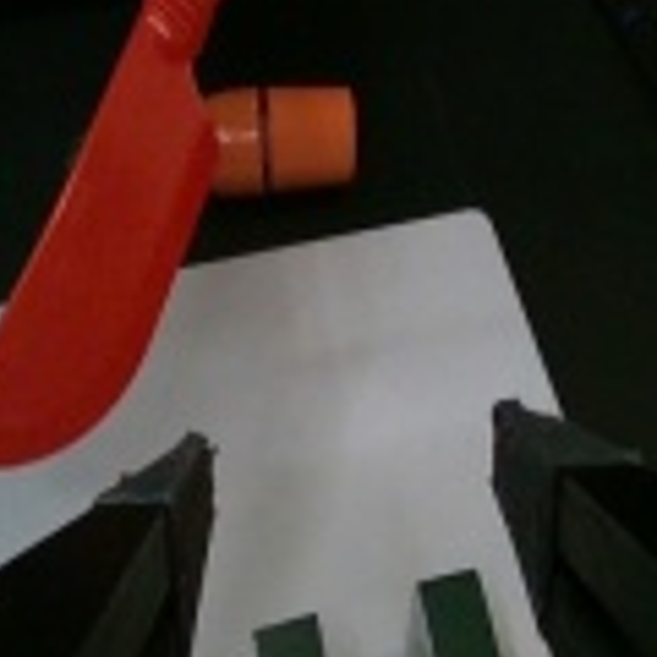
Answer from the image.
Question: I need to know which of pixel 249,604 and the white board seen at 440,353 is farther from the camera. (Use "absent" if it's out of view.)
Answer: white board seen at 440,353

